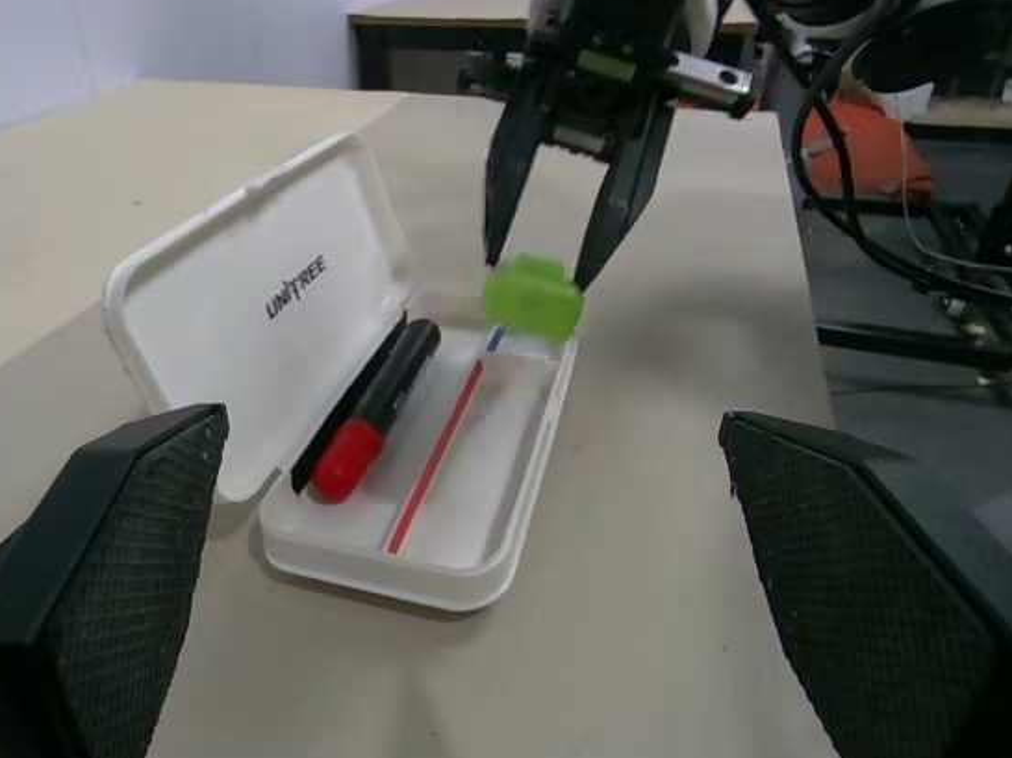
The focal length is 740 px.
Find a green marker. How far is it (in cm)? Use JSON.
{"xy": [531, 293], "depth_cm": 23.2}
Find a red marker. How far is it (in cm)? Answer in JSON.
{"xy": [358, 442], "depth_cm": 23.9}
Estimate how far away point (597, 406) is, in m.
0.284
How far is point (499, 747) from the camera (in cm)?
17.3
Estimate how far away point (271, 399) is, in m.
0.232
